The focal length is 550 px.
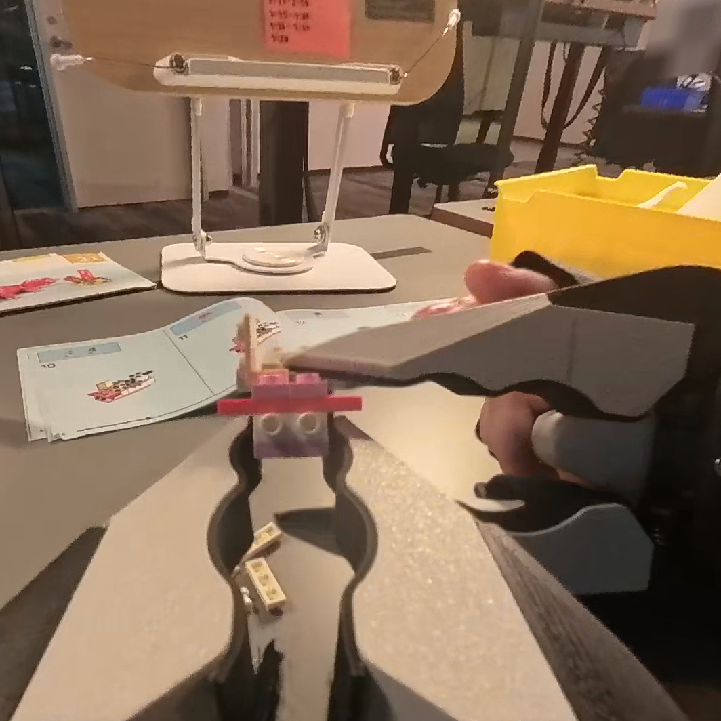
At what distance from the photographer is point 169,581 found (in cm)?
7.5

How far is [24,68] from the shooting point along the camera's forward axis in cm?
356.9

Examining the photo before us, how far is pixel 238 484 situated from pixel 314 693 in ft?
0.358

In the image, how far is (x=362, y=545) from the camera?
0.095 metres

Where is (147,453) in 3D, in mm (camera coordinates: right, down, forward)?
(-114, 51, 276)

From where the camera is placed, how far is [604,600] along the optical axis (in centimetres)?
21.8

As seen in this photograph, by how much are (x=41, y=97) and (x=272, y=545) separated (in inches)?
169.14

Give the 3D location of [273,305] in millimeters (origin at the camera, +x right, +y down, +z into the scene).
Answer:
(-79, -42, 495)

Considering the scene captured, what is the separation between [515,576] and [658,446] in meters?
0.103

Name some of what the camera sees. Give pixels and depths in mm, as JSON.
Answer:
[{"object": "open instruction booklet", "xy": [125, 379], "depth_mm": 346}, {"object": "white stand", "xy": [265, 274], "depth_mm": 559}, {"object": "yellow bin", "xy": [701, 224], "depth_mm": 411}]

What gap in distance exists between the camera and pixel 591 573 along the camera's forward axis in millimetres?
149

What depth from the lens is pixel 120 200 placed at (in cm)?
396.2

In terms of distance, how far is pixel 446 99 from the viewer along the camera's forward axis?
120.67 inches

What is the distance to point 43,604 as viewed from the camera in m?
0.068
